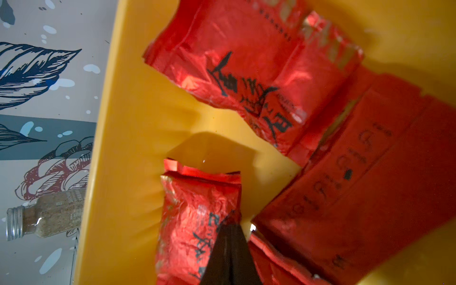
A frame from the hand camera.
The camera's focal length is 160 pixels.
To drag the spice jar away from the centre of the photo, which way should it be pulled, left or right?
[A] left
[B] right
Answer: A
If a grasp were aimed at the exact centre of this view, on which side of the gripper would the spice jar be, left or right?
[A] right
[B] left
Answer: B
